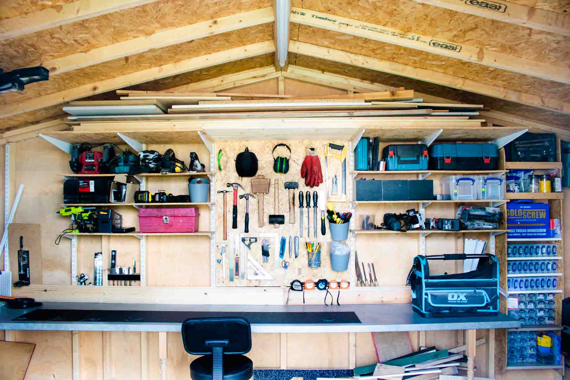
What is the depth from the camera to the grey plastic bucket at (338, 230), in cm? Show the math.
Opposite edges: (329, 227), (349, 227)
Physical size parallel to the image plane ≈ 18.2 cm
Apparent size = 349 - 329 = 20 px
Focal length ≈ 320 px
Depth = focal length · physical size / apparent size = 320 · 18.2 / 20 = 291.2 cm
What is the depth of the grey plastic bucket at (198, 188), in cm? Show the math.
Opposite edges: (198, 177), (198, 203)
Physical size parallel to the image plane ≈ 22.6 cm
Apparent size = 203 - 177 = 26 px
Depth = focal length · physical size / apparent size = 320 · 22.6 / 26 = 278.2 cm
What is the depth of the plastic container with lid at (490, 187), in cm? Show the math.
Opposite edges: (480, 187), (504, 187)
Physical size parallel to the image plane ≈ 21.3 cm
Apparent size = 504 - 480 = 24 px
Depth = focal length · physical size / apparent size = 320 · 21.3 / 24 = 284.0 cm
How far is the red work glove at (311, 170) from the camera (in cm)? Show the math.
Opposite edges: (309, 147), (316, 187)
Physical size parallel to the image plane ≈ 37.0 cm
Apparent size = √((316 - 309)² + (187 - 147)²) = 41 px
Depth = focal length · physical size / apparent size = 320 · 37.0 / 41 = 288.8 cm
